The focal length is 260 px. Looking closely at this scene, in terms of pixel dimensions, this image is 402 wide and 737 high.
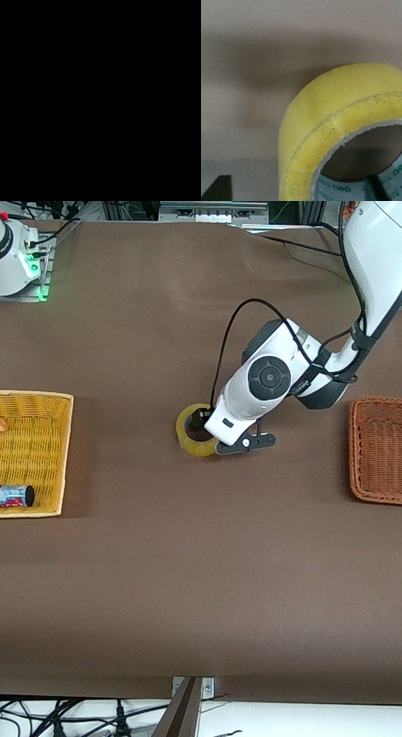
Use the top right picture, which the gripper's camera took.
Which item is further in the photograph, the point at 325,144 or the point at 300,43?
the point at 300,43

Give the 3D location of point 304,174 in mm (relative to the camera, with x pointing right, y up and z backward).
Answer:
(2, -35, -127)

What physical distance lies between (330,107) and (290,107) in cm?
4.0

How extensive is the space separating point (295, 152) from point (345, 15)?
0.076m

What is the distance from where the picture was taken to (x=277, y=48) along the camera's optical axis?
0.472 ft

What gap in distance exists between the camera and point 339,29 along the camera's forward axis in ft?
0.458

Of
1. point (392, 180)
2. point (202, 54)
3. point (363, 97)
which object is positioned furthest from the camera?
point (392, 180)

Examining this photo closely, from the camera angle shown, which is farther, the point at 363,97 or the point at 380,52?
the point at 380,52

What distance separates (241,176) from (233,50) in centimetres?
8.5

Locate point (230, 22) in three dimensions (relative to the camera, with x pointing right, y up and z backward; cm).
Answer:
(-3.7, 4.0, -13.2)

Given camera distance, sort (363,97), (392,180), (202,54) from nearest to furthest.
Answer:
1. (363,97)
2. (202,54)
3. (392,180)

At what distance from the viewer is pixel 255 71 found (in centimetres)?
14.9

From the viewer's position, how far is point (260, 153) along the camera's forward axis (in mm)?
170

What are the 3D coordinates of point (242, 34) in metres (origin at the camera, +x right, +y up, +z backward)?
(-0.031, 0.035, -0.137)

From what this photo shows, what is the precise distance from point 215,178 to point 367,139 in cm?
10.6

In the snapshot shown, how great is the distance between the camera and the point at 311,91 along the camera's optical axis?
145 mm

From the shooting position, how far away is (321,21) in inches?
5.38

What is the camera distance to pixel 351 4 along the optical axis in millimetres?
134

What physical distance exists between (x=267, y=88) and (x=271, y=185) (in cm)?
7.3

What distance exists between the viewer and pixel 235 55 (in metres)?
0.143

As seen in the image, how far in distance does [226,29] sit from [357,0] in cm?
7.1

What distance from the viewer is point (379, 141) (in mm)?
179

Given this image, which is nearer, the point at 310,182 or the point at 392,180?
the point at 310,182
